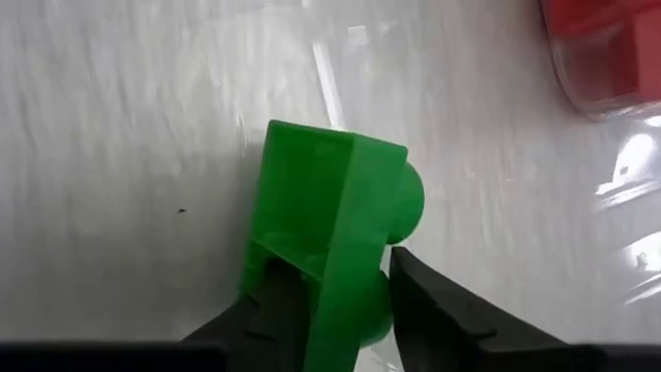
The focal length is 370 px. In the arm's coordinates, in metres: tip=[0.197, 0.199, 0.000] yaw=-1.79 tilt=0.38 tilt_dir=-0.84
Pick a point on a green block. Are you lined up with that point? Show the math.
Green block: at (328, 244)
Where the gripper would land: (351, 266)
Error right in the picture ≈ -0.015 m
Error up in the picture ≈ 0.011 m
Picture right, in the arm's axes = (cos(yaw), sin(yaw)) = (cos(-1.79), sin(-1.79)) = (-0.217, -0.976)
Picture up, in the arm's axes = (-sin(yaw), cos(yaw)) = (0.976, -0.217)
Move = error right × picture right + error up × picture up = -0.015 × (-0.217, -0.976) + 0.011 × (0.976, -0.217) = (0.014, 0.012) m
Goal = tip + move = (0.197, 0.199) + (0.014, 0.012) = (0.211, 0.211) m
Length of the move = √(0.014² + 0.012²) = 0.018 m
Lined up (within 0.02 m)? 0.018 < 0.02, so yes
